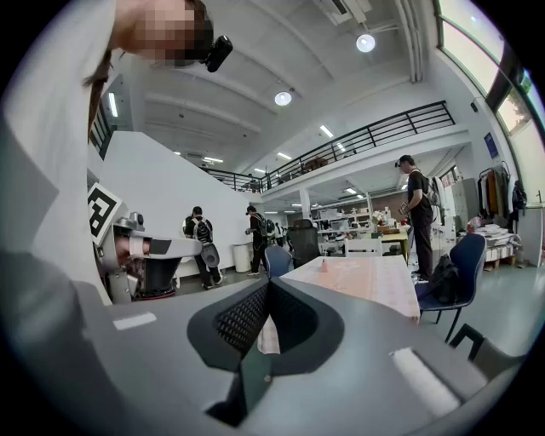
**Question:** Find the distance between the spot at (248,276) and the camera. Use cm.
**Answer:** about 286 centimeters

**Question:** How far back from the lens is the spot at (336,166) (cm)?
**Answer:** about 345 centimeters

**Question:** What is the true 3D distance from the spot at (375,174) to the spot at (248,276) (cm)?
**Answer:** about 503 centimeters

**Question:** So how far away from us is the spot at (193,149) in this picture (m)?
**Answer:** about 6.26 meters

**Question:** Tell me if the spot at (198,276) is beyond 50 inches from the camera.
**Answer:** yes

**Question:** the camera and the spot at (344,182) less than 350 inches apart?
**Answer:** yes

